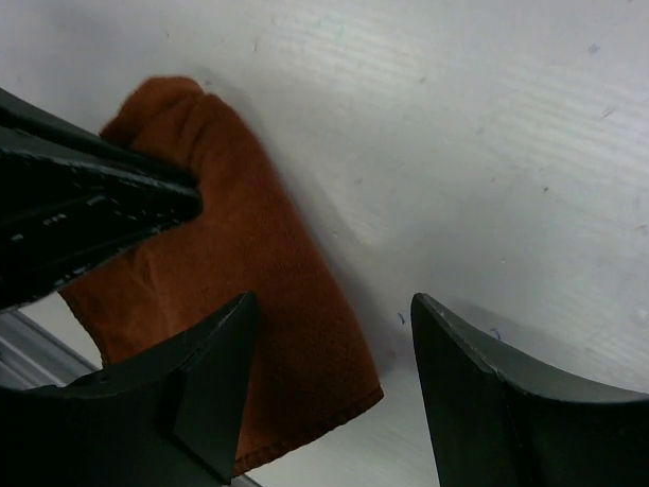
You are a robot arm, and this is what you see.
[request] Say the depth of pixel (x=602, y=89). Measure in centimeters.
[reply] 13.6 cm
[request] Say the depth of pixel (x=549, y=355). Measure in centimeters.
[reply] 15.6 cm
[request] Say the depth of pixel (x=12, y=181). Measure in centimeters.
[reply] 12.8 cm
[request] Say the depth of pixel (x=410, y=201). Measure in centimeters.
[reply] 16.8 cm
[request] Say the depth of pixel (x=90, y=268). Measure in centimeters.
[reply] 15.4 cm
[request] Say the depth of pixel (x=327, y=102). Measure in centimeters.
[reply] 17.5 cm
